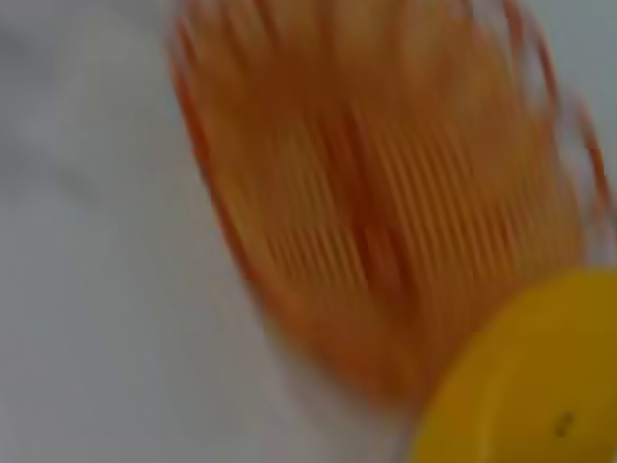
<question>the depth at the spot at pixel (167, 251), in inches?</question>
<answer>roughly 12.1in</answer>
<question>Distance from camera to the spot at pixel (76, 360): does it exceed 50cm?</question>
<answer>no</answer>
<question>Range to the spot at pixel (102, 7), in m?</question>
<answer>roughly 0.351m</answer>
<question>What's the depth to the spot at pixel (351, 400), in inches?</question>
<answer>roughly 11.5in</answer>
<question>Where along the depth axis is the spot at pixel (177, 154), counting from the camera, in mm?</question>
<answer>roughly 325mm</answer>
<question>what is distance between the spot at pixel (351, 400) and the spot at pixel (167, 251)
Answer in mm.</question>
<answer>roughly 73mm</answer>
